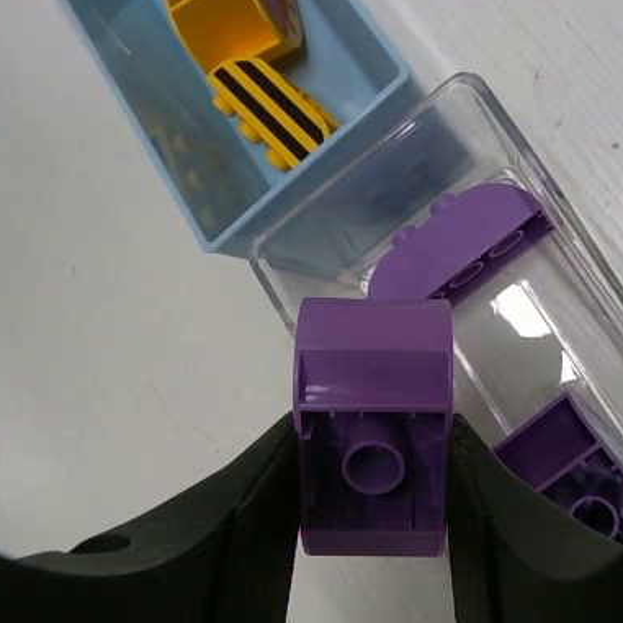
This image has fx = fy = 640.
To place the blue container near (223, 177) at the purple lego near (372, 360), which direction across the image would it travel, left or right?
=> Right.
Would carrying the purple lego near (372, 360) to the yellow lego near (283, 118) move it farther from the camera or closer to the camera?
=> Farther.
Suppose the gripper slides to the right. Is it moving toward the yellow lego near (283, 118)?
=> No.
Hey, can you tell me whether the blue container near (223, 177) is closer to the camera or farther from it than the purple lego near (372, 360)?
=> Farther.
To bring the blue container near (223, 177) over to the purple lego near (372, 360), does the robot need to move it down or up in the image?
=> Down.
